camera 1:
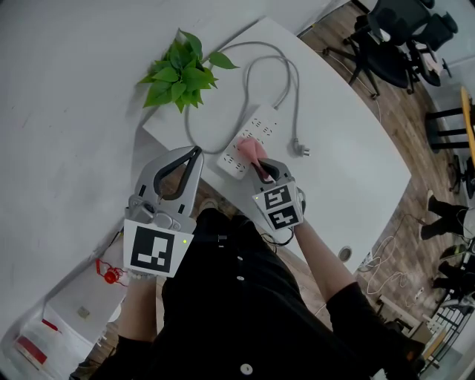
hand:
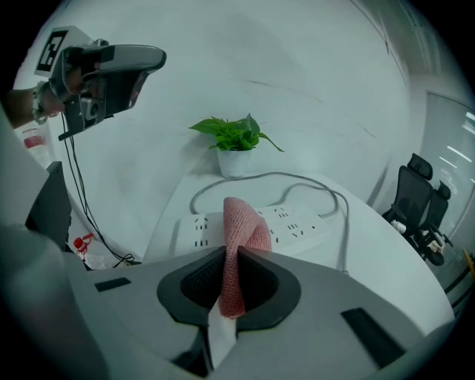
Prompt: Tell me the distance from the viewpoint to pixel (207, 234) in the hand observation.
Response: 0.134 metres.

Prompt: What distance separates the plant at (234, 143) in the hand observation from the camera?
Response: 0.265 metres.

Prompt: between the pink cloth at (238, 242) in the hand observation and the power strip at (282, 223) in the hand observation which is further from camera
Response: The power strip.

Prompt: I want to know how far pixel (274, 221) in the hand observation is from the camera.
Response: 0.160 metres.

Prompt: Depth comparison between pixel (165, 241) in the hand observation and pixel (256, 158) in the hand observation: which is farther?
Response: Pixel (256, 158) in the hand observation.

